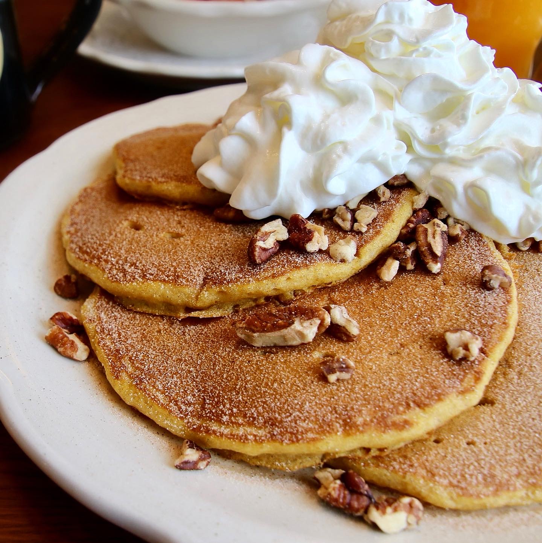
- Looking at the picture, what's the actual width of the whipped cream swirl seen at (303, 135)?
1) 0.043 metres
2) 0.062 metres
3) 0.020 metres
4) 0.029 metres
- 2
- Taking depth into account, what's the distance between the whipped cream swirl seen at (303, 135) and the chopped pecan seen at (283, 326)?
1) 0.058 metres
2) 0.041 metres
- 1
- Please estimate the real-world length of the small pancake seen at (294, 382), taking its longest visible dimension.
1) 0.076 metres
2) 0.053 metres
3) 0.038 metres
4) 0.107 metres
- 4
